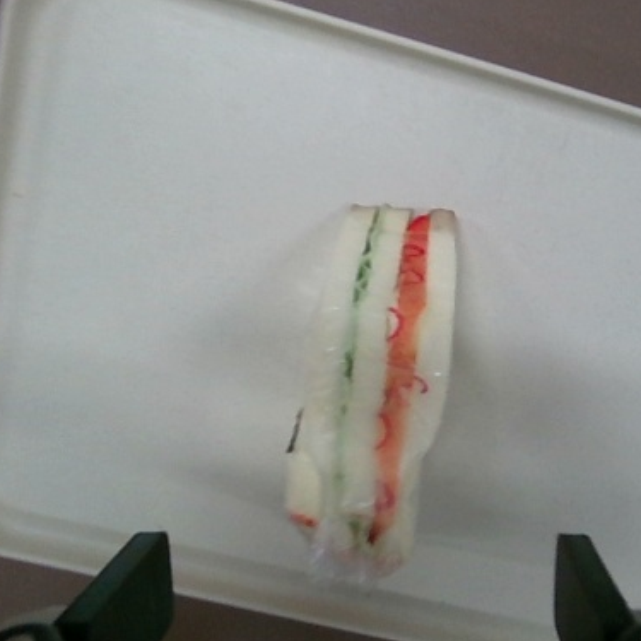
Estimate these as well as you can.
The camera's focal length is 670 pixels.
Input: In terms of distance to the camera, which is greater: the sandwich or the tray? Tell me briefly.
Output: The tray lies farther out.
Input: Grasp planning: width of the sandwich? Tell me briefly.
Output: 5.0 cm or so.
